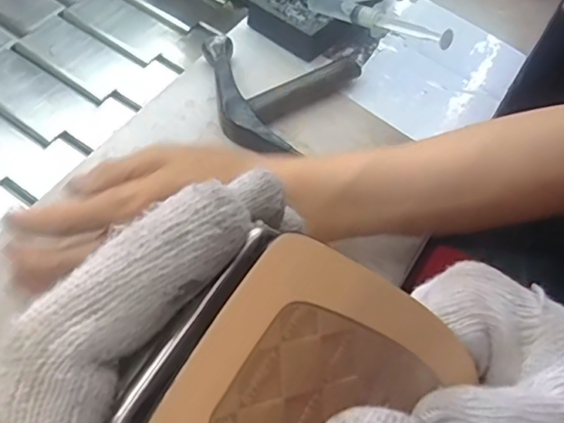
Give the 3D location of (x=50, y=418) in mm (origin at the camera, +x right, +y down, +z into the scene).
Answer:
(-46, 40, 121)

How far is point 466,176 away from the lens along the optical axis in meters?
0.34

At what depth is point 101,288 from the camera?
5.00 inches

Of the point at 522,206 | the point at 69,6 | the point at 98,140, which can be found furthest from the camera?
the point at 69,6

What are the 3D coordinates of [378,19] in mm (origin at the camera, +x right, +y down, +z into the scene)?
(79, -158, 444)

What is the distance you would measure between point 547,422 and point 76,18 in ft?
1.93

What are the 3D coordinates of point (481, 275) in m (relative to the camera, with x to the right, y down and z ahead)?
(0.075, 0.023, 0.214)

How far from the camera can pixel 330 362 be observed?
154 millimetres

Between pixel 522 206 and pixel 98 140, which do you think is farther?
pixel 98 140

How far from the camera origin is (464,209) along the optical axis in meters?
0.35

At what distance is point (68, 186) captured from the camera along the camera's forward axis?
14.03 inches

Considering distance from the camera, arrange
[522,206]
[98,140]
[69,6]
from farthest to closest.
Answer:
1. [69,6]
2. [98,140]
3. [522,206]

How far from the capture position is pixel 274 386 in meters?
0.14

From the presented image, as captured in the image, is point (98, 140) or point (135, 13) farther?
point (135, 13)

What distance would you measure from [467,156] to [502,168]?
0.02 meters

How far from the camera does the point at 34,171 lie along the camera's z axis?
50.1 cm

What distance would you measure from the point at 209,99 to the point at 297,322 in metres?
0.36

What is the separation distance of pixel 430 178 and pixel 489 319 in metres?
0.15

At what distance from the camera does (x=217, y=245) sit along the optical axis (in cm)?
13.5

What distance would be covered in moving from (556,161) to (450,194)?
0.07 m

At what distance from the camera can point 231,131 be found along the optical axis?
0.46 meters

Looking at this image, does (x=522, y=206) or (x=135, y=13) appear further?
(x=135, y=13)

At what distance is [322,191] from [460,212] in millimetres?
87
